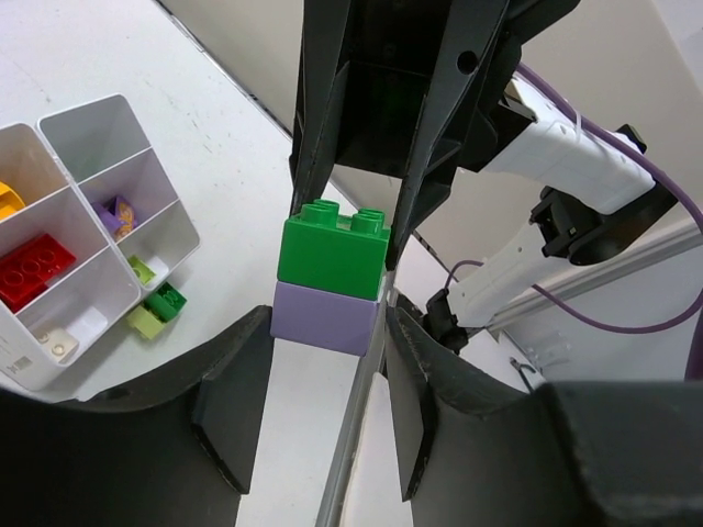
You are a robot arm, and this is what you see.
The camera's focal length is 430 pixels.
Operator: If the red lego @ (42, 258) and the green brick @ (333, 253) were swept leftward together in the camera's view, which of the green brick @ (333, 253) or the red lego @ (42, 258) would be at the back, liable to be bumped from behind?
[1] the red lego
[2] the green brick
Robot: 2
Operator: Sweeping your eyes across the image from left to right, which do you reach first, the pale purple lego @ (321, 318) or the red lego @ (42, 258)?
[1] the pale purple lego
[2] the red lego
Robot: 2
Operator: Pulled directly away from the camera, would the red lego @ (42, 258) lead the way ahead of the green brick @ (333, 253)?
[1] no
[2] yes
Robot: 2
